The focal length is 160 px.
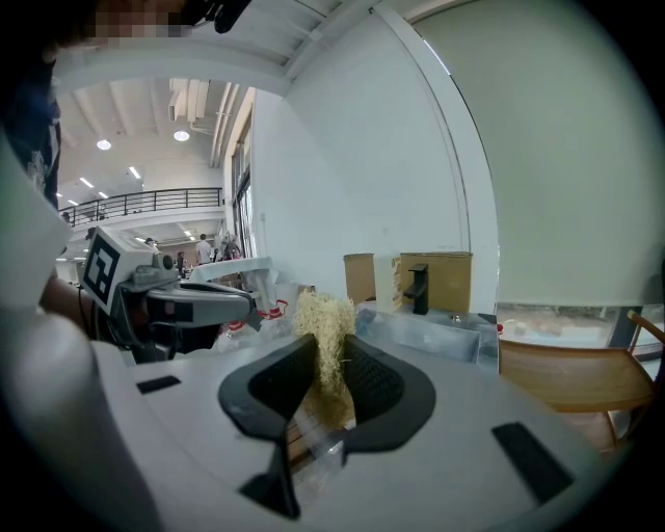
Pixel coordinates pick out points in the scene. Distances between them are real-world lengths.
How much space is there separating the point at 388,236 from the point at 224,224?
5636mm

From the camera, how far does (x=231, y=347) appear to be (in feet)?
2.278

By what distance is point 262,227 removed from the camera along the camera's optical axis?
1.872 metres

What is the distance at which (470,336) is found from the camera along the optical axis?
0.333 meters

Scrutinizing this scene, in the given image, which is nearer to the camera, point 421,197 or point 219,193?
point 421,197

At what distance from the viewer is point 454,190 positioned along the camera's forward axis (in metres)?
0.446

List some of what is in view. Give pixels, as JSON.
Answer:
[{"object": "scrubber", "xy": [326, 331]}]

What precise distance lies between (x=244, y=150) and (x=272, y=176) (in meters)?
3.251

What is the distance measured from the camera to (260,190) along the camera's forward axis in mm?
1800

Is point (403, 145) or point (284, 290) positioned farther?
point (284, 290)

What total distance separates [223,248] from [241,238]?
0.558 m

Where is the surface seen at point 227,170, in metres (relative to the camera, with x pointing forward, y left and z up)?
(4.242, 3.528, 3.018)

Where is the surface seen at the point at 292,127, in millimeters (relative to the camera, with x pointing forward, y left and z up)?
(1107, 353, 1172)

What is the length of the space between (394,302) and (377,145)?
0.697 m

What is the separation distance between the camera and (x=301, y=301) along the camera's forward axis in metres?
0.124

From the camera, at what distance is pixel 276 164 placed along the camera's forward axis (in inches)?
54.73

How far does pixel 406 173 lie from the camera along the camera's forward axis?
0.563 meters

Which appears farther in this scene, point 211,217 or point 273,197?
point 211,217
